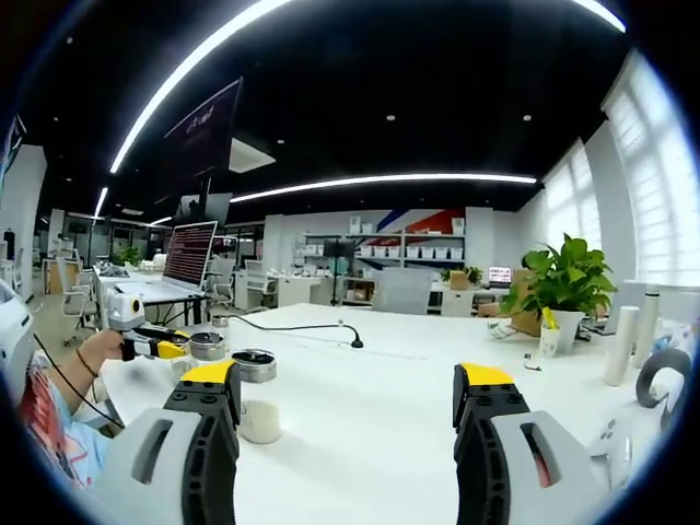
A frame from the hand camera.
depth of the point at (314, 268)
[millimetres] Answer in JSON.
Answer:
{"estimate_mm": 5610}
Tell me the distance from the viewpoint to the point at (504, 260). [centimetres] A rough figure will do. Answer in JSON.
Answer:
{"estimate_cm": 427}
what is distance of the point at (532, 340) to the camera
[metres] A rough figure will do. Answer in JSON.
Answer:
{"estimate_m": 0.58}
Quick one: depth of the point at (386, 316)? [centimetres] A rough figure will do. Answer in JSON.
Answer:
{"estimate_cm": 109}
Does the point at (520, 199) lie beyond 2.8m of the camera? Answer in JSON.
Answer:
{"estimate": true}
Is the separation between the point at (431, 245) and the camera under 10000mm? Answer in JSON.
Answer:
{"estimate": true}
